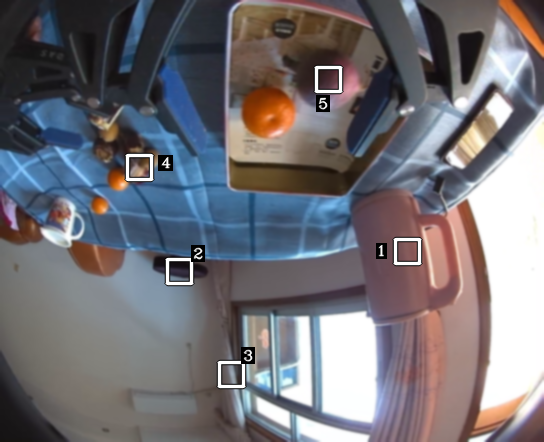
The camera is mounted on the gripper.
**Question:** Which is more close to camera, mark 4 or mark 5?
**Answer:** Mark 5

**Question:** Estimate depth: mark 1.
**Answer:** 29.0 cm

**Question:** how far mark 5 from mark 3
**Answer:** 250.8 cm

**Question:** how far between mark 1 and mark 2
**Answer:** 207.5 cm

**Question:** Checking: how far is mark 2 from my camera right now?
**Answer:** 187.8 cm

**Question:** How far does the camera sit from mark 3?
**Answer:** 168.7 cm

